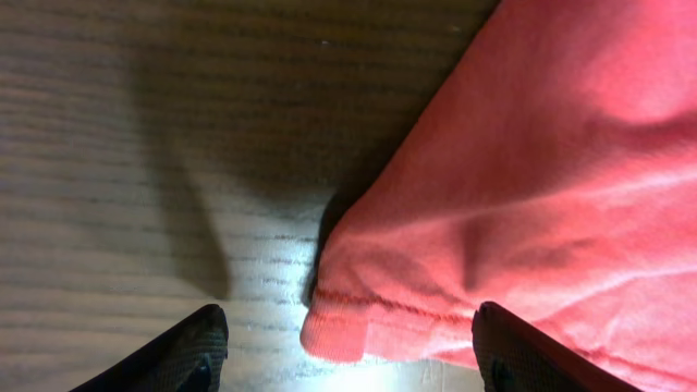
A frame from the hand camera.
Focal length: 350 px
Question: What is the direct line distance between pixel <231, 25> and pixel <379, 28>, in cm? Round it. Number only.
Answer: 3

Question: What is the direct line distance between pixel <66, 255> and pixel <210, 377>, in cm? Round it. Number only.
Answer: 5

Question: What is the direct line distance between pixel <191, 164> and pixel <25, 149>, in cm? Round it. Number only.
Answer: 4

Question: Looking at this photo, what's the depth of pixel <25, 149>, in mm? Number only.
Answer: 82

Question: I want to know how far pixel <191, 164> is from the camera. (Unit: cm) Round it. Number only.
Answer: 9

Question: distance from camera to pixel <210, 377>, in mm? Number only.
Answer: 87

